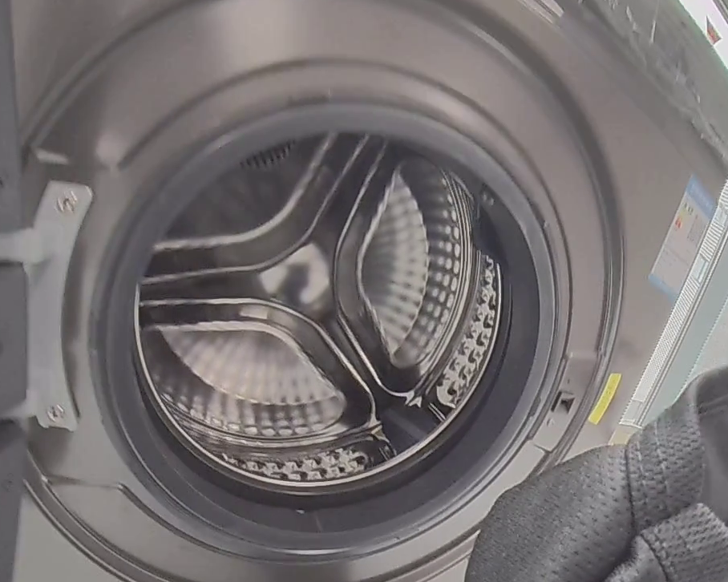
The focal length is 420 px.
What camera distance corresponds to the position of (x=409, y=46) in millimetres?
236

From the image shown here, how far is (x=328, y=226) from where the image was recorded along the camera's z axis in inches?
20.74

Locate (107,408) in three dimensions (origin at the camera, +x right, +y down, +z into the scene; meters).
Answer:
(-0.152, 0.057, 0.228)

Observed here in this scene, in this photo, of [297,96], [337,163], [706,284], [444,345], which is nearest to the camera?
[297,96]

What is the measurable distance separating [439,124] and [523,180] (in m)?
0.071

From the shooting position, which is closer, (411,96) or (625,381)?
(411,96)

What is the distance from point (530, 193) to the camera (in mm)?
276

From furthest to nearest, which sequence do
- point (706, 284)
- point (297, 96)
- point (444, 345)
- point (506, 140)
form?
point (706, 284)
point (444, 345)
point (506, 140)
point (297, 96)

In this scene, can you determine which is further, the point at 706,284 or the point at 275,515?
the point at 706,284

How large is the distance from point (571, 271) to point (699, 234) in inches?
6.61

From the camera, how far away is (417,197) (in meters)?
0.589

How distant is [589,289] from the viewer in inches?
12.37

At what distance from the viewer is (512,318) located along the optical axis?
33.7 centimetres

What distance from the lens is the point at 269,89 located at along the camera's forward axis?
0.726 feet

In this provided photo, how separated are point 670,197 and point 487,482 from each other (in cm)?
30.8

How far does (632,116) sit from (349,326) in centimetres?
41.1

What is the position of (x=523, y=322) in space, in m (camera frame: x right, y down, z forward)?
(0.127, 0.022, 0.322)

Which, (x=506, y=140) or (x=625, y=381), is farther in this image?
(x=625, y=381)

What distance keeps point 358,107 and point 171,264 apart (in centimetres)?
35.1

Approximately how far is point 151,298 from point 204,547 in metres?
0.320

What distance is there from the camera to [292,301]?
0.539m

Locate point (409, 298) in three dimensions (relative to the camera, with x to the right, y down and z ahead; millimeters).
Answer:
(65, 10, 618)

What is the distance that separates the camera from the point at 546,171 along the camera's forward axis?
0.280m
